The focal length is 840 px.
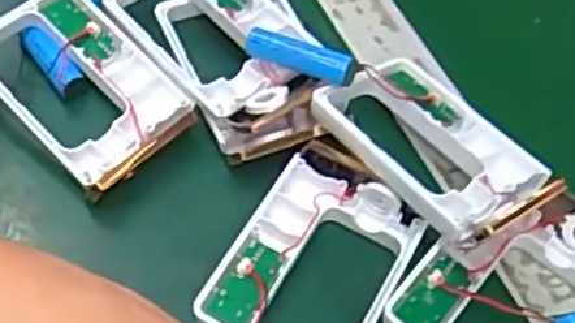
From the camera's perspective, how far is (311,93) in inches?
15.08

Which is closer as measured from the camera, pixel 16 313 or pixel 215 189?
pixel 16 313

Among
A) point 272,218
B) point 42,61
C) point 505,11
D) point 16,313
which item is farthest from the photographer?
point 505,11

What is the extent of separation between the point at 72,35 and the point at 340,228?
0.528ft

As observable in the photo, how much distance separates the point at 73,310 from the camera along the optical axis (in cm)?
19.3

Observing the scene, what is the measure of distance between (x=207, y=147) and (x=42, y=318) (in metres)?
0.212

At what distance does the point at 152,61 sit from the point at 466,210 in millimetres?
164

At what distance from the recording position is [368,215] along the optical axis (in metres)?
0.381

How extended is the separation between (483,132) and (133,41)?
17.3 cm

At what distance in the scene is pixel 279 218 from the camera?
1.214 feet

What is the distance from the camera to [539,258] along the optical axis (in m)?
0.380

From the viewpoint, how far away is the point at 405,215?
0.377 metres

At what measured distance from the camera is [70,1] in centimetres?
41.3

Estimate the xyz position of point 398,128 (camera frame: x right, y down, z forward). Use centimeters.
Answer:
(5.4, -1.6, 40.7)

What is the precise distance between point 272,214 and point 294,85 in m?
0.066

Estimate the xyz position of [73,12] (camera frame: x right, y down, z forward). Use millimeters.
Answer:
(-106, -74, 411)

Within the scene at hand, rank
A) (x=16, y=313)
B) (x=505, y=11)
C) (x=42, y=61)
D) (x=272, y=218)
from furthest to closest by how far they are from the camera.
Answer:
(x=505, y=11), (x=42, y=61), (x=272, y=218), (x=16, y=313)

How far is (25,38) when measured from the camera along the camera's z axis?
41.0cm

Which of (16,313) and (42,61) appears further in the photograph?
(42,61)

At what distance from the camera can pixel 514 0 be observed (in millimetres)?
969

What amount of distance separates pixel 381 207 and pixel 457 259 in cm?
4.0

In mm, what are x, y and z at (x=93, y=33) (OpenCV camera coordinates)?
(-95, -62, 405)

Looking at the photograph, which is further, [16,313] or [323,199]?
[323,199]
